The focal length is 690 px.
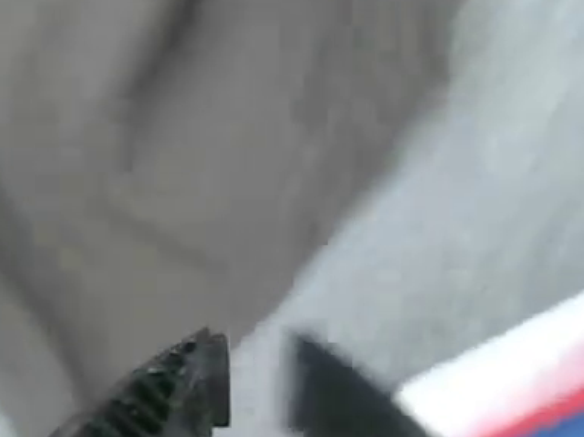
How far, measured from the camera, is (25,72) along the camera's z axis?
0.646ft

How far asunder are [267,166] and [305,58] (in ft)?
0.113

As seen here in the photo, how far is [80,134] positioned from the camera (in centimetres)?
20.3

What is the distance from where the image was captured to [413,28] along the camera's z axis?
0.218 m

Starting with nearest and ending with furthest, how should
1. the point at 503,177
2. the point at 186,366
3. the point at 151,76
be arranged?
the point at 186,366, the point at 151,76, the point at 503,177

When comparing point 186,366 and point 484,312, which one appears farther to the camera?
point 484,312

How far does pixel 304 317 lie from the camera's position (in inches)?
9.00

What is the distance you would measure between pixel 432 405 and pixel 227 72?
0.128 m

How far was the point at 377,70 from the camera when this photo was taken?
218 mm

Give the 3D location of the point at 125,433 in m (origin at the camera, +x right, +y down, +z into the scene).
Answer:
(-0.025, 0.032, 0.102)

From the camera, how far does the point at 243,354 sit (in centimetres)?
22.7

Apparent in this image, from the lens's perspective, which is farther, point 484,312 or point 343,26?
point 484,312

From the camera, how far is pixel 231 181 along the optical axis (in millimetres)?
215

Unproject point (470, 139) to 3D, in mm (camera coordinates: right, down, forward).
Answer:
(58, -25, 228)

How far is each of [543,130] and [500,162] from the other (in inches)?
0.68

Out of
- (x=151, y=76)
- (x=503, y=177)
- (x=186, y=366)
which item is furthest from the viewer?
(x=503, y=177)

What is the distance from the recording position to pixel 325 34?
8.36 inches

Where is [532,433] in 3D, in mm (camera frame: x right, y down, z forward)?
(70, 62, 200)

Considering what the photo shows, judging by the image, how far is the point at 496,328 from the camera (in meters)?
0.243

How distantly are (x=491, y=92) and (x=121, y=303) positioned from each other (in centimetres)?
13.6

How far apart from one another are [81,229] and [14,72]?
0.158 ft

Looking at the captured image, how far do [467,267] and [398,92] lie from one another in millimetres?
64

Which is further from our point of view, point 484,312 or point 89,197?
point 484,312
